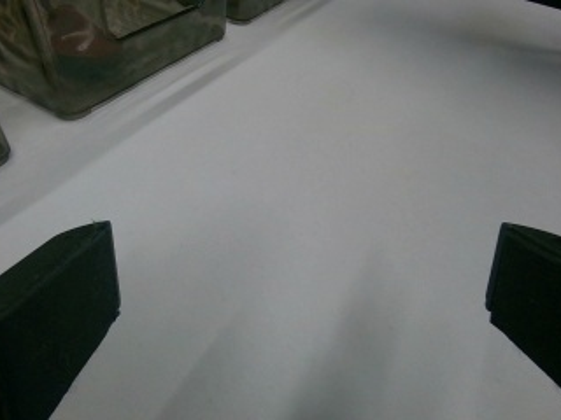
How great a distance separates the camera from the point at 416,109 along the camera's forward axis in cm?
26.1

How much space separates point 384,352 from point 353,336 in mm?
12

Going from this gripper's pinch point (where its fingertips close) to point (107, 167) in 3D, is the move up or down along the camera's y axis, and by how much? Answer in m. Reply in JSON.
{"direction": "up", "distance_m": 0.029}

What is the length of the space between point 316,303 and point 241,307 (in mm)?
30

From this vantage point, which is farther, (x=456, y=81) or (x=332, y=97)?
(x=456, y=81)

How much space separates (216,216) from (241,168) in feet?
0.11

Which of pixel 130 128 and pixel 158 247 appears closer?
pixel 158 247

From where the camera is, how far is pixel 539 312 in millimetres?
73

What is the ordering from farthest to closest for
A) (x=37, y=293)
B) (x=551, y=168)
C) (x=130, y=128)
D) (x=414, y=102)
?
(x=414, y=102) > (x=551, y=168) > (x=130, y=128) > (x=37, y=293)

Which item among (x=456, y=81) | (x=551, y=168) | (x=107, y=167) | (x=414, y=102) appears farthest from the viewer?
(x=456, y=81)

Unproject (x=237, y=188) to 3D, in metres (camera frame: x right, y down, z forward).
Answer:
(-0.021, -0.011, 0.187)

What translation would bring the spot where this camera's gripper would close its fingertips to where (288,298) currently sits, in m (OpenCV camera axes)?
(-0.003, 0.027, 0.037)

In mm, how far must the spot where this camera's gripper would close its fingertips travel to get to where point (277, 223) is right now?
63

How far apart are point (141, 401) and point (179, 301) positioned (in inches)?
1.43

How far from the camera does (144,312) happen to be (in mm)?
138

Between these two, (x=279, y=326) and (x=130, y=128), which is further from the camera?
(x=130, y=128)

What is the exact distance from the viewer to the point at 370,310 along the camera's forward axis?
152 mm

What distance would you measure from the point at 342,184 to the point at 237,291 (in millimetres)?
84

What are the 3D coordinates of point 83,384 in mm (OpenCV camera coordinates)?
(-63, 56, 119)

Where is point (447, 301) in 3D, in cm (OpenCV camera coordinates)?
(7.0, 3.8, 16.0)

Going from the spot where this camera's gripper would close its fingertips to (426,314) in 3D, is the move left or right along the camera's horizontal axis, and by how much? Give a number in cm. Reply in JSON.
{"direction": "right", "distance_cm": 5.3}

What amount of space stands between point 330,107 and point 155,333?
17.6 centimetres

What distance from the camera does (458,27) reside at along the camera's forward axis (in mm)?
374

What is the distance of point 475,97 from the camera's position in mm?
283

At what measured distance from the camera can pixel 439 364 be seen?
14.1 centimetres

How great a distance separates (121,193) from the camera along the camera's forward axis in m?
0.17

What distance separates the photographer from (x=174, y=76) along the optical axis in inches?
9.72
